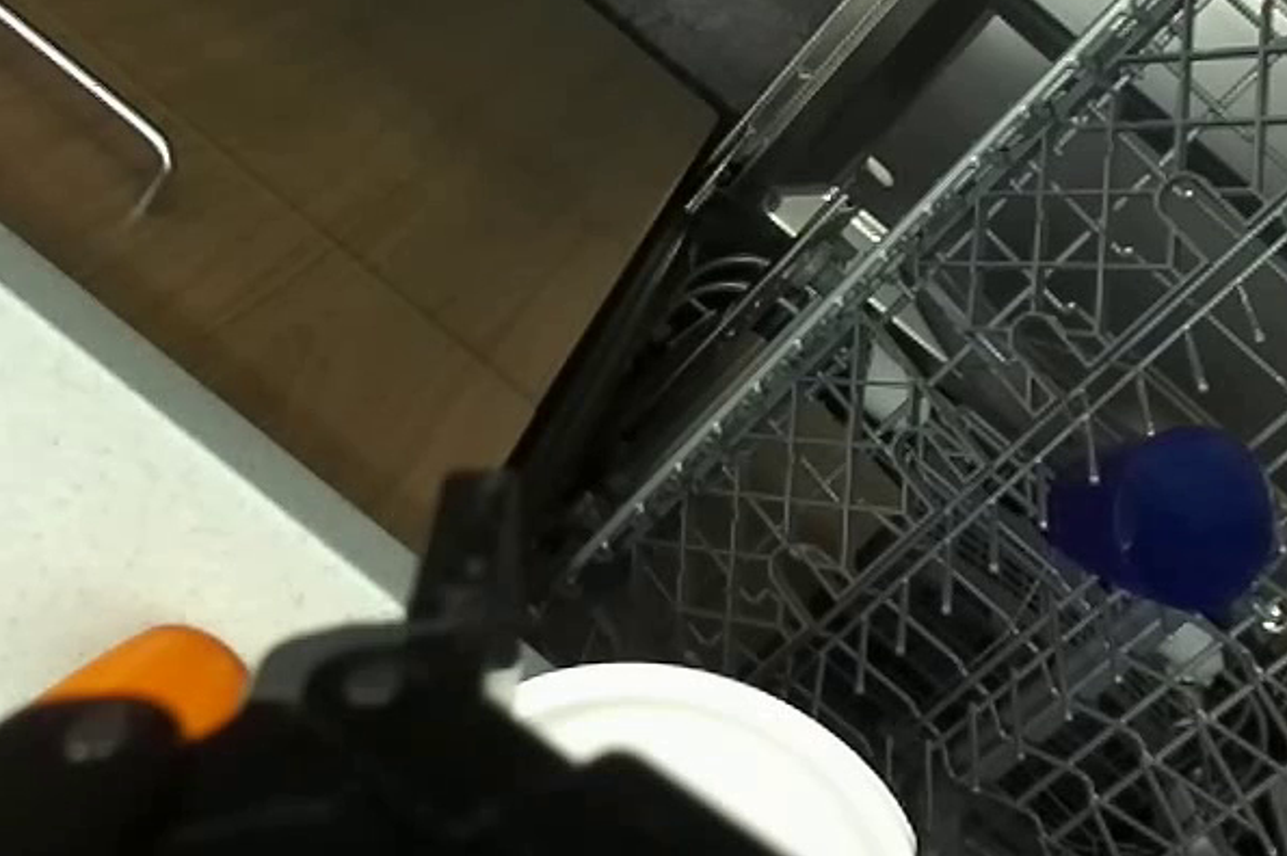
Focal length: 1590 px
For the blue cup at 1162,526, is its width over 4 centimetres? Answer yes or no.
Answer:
Yes.
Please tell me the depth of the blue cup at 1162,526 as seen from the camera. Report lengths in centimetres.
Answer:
66.3
